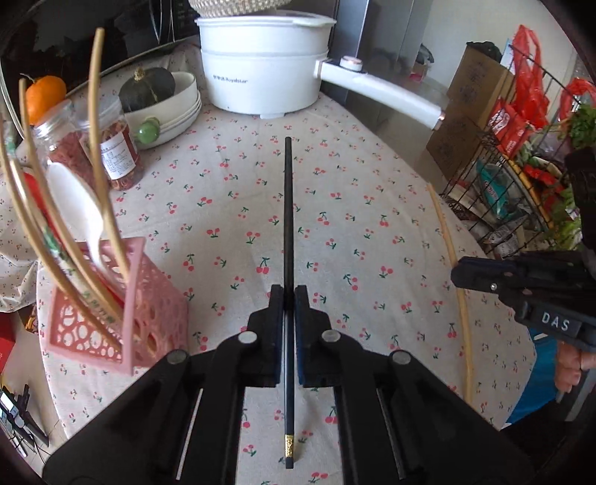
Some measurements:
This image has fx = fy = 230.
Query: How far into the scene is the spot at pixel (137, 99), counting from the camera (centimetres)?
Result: Around 23.1 centimetres.
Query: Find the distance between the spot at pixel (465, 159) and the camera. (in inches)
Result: About 26.7 inches from the camera.
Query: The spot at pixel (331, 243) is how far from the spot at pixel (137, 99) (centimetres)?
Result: I'd say 32.9 centimetres.
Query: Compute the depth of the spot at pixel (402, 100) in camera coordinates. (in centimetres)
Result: Roughly 26.2 centimetres from the viewpoint.
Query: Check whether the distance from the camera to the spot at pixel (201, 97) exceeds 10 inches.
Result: Yes
